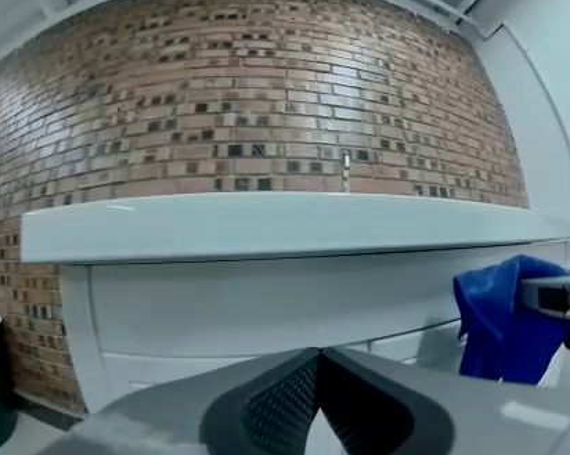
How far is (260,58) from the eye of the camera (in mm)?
764

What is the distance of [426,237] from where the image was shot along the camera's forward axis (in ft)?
0.54

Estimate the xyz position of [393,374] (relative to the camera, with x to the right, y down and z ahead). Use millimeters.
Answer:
(43, 60, 66)

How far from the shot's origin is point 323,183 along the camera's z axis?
2.323ft

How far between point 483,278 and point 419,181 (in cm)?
74.1

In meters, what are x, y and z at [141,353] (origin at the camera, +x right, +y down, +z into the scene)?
(-0.147, 0.122, 0.171)

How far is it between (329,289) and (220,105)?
2.583ft

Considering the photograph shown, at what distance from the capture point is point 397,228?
0.16 metres

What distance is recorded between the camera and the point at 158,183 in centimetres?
66.5

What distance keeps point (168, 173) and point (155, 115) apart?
0.26 metres

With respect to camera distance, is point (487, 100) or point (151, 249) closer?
point (151, 249)

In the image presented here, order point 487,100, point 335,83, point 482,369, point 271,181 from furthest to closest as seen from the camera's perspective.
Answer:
point 487,100, point 335,83, point 271,181, point 482,369

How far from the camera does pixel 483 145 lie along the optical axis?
0.83 metres

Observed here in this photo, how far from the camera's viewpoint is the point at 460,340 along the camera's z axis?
0.19 m

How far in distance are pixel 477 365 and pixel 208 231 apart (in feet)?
0.97

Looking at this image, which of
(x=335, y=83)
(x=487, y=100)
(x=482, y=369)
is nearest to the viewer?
(x=482, y=369)

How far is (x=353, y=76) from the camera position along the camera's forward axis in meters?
0.79

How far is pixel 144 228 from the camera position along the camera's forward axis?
144mm

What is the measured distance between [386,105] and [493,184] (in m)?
0.74

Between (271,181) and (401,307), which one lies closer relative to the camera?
(401,307)

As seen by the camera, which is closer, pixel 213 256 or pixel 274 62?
pixel 213 256

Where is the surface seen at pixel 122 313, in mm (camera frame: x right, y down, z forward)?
(-165, 82, 176)

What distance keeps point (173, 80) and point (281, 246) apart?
950 millimetres
